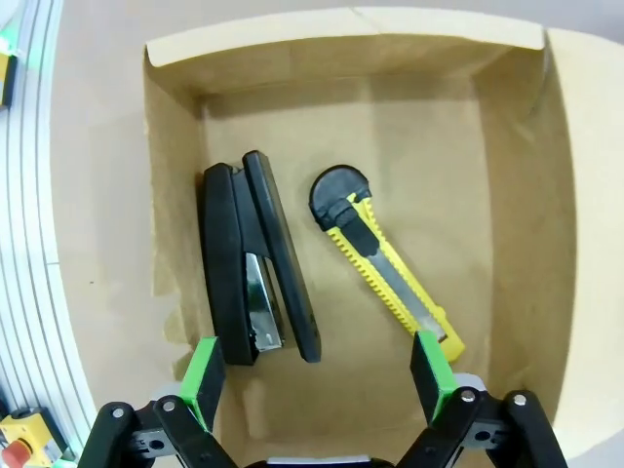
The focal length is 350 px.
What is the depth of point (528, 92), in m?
0.15
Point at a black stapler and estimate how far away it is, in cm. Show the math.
Location: (244, 228)
Endpoints: (220, 163), (271, 348)
Span in the image = √((271 − 220)² + (348 − 163)²) = 192 px
Actual span ≈ 10.8 cm
Distance from the camera = focal length × actual span ÷ span in the image = 350 × 10.8 ÷ 192 = 19.7 cm
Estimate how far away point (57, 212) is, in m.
0.21
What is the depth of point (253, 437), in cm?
22.5
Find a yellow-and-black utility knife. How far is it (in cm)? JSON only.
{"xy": [341, 205], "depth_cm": 19.9}
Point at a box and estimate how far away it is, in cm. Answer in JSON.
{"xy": [455, 107], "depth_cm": 20.5}
